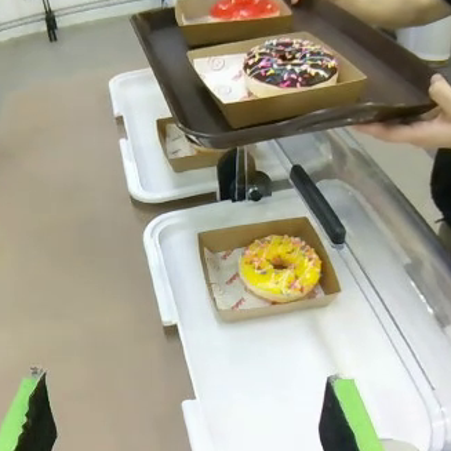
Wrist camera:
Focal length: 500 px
Before I do anything, I need to know how wide the cardboard box located at (231, 239) is. Measure in centimeters. Answer: 14.9 cm
What width must the gripper clear to close on the donut located at (279, 269) in centimeters? Answer: 9.4 cm
The donut located at (279, 269) is how far from the camera in centimeters? Answer: 56.6 cm
